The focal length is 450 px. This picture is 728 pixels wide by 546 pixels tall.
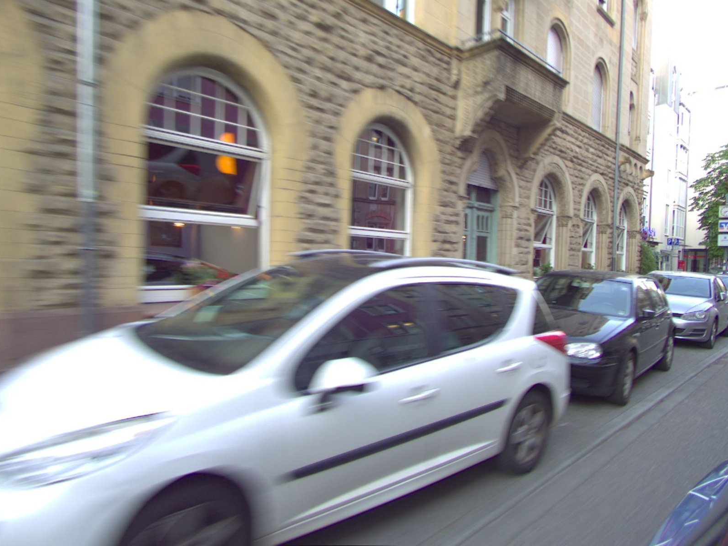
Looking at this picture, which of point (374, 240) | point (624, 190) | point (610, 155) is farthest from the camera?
point (624, 190)

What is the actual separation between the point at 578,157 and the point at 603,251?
3.85 meters

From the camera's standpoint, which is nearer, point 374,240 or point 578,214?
point 374,240

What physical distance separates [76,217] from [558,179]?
12.2 meters

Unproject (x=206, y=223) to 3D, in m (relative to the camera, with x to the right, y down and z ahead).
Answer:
(-2.11, -0.64, 5.94)

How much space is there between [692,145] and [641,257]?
31362 millimetres

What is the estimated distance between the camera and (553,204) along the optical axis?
1351 cm

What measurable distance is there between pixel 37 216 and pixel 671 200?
43933 mm

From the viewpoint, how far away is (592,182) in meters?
14.3

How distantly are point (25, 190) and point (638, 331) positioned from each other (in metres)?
6.69

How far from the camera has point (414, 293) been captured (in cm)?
283

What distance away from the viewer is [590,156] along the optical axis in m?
14.1

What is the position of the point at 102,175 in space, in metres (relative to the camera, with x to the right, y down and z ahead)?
(-2.81, -1.00, 4.69)

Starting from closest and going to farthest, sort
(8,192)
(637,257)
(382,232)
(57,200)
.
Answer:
(8,192)
(57,200)
(382,232)
(637,257)

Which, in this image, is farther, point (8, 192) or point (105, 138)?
point (105, 138)

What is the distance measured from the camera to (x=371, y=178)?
802 centimetres

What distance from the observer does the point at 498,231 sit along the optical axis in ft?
36.7

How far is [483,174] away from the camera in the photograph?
10519mm

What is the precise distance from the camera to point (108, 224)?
15.5 feet

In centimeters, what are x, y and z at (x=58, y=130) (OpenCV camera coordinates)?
(-309, -139, 440)

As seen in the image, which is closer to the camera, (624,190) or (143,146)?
(143,146)

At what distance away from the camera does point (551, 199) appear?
13.2 meters

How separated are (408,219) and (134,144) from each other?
205 inches
